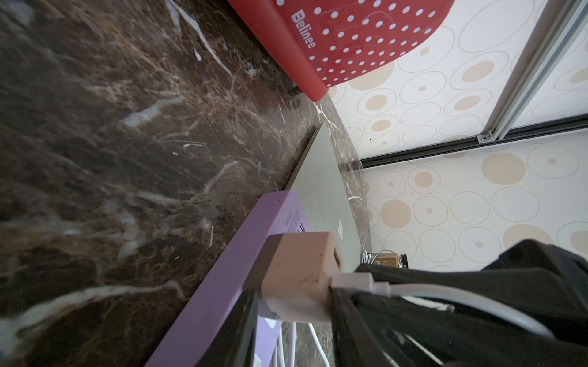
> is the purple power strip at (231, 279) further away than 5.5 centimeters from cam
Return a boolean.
True
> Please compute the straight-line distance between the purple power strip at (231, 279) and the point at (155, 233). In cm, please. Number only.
4.7
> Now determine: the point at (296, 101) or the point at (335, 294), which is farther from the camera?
point at (296, 101)
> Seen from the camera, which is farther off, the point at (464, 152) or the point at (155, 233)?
point at (464, 152)
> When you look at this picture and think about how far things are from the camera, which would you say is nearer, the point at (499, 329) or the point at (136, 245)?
point at (499, 329)
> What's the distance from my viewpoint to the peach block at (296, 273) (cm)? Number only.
10.3
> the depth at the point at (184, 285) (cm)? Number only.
11.5
